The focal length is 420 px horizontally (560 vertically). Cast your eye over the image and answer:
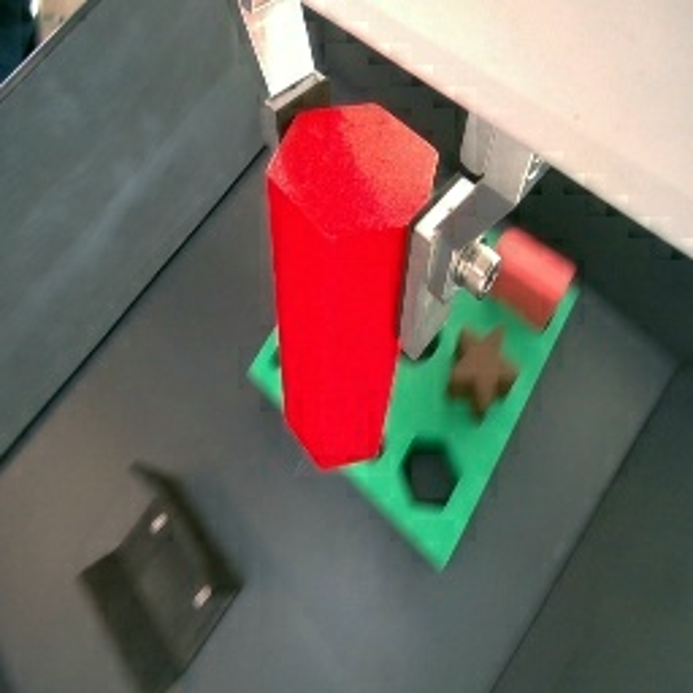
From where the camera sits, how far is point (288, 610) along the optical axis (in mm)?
408

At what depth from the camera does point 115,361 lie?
0.51 metres

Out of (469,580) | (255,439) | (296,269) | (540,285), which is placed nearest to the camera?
(296,269)

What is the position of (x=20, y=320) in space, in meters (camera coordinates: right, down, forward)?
(-0.365, -0.022, 0.480)

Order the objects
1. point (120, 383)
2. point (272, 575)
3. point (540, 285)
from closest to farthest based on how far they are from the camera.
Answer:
1. point (540, 285)
2. point (272, 575)
3. point (120, 383)

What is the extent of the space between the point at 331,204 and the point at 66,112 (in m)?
0.50

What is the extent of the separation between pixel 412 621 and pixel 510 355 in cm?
20.6

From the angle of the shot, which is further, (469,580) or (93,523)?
(93,523)

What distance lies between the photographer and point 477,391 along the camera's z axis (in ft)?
1.11

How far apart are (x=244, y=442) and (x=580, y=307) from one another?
0.38 meters

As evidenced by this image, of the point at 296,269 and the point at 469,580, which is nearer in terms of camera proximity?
the point at 296,269

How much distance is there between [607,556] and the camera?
35.8 cm

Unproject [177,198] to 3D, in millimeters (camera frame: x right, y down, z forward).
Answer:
(-202, -139, 528)

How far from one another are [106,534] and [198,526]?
116mm

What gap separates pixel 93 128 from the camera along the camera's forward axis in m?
0.48

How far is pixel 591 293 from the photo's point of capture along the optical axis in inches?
17.52

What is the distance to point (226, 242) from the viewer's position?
535mm

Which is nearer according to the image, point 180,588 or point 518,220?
point 180,588

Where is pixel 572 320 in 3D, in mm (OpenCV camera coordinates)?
(247, -20, 443)

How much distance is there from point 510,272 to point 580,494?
0.579 feet

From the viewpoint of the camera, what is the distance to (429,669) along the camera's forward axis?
1.237 ft

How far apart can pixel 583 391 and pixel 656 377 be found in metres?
0.07

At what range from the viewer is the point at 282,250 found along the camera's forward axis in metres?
0.13
